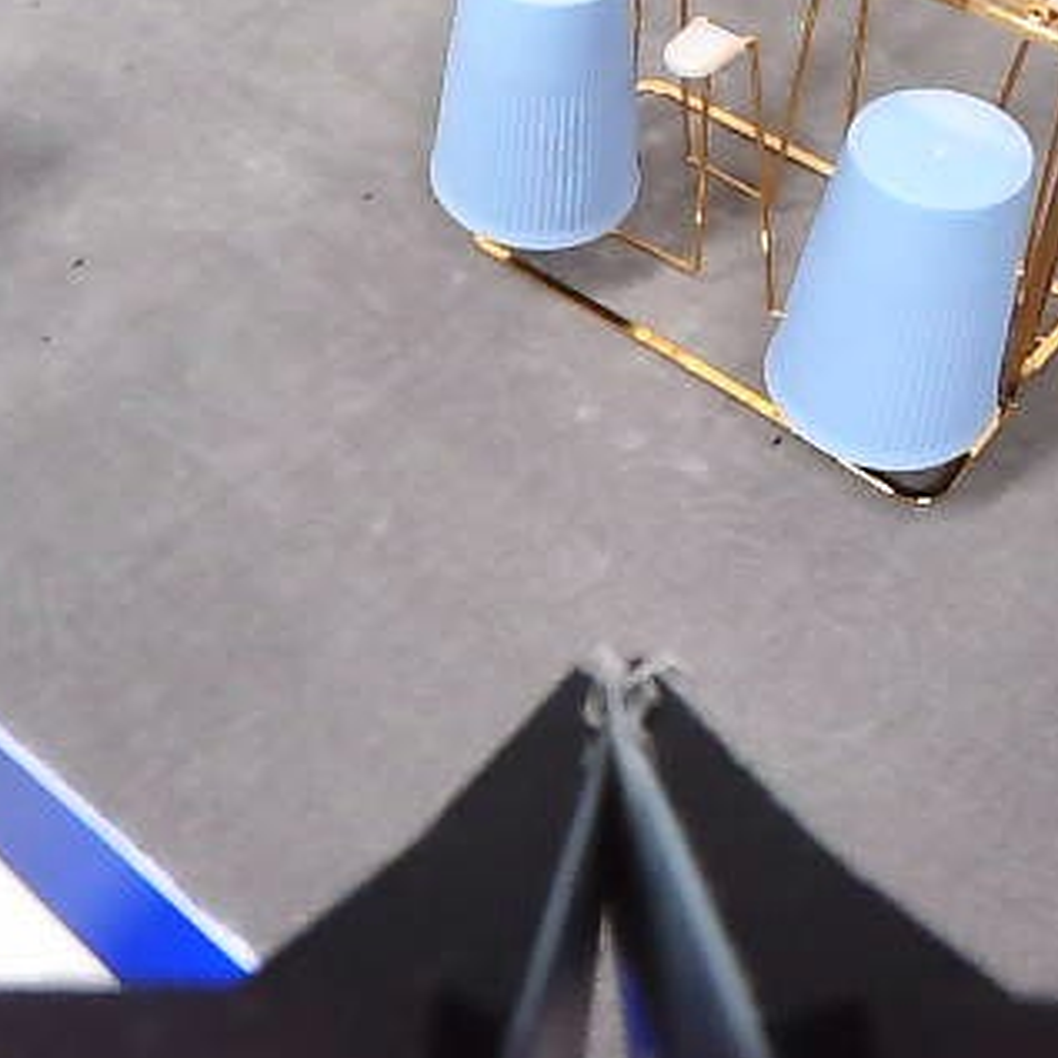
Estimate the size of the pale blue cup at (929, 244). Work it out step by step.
Real span ≈ 12.5 cm
Endpoints: (853, 463), (980, 101)
Apparent span = √((980 − 853)² + (463 − 101)²) = 384 px
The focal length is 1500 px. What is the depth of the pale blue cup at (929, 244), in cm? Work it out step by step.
Distance from the camera = focal length × real span / apparent span = 1500 × 12.5 / 384 = 48.8 cm
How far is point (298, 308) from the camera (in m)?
0.603
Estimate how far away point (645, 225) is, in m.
0.631
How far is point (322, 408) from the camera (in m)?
0.573
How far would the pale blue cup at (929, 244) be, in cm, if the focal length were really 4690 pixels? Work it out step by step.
Distance from the camera = focal length × real span / apparent span = 4690 × 12.5 / 384 = 152.7 cm
